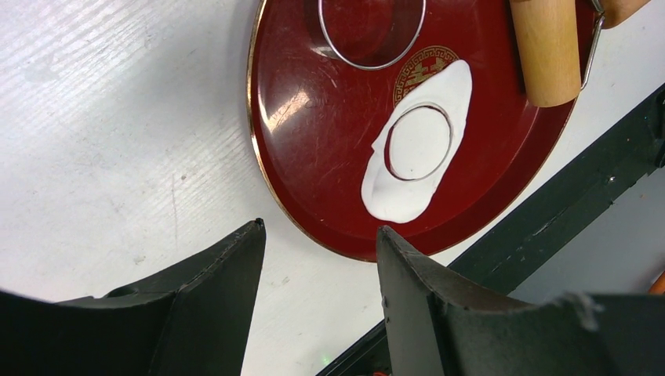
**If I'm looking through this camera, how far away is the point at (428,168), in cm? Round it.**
About 30 centimeters.

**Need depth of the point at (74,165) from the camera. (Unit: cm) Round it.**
About 20 centimeters.

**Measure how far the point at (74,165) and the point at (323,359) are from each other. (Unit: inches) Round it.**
About 12 inches.

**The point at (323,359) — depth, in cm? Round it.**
About 38 centimeters.

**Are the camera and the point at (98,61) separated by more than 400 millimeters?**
No.

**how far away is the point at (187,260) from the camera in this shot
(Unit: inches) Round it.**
About 4 inches.

